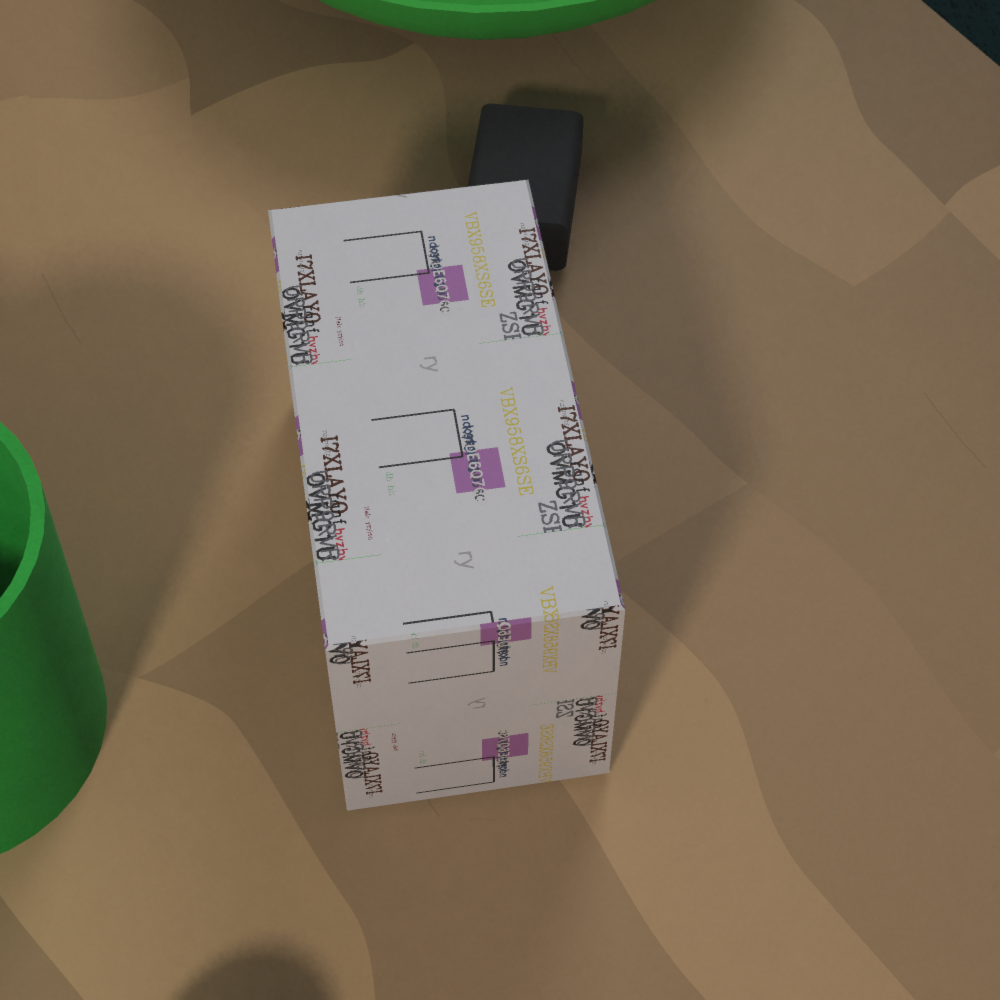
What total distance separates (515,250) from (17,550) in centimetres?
13.8

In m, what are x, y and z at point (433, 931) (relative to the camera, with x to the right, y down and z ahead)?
(-0.015, 0.098, 0.475)

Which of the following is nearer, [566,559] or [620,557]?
[566,559]

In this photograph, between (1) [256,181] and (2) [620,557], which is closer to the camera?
(2) [620,557]

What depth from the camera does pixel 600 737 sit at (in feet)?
1.576

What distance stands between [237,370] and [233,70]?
0.375 ft

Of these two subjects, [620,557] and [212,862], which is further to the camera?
[620,557]

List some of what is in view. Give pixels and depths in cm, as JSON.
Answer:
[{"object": "box", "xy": [447, 495], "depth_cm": 44.9}]

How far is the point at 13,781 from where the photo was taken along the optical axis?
46.5 centimetres

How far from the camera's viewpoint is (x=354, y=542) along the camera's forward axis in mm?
442

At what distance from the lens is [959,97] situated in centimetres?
62.3

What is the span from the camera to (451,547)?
44.2cm

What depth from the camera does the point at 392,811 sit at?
492 mm

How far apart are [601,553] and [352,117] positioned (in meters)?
0.226

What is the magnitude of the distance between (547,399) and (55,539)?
112 millimetres

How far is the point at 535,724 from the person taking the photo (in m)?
0.470

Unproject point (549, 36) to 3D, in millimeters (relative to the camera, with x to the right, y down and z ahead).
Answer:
(15, -142, 637)

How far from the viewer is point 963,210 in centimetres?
59.8
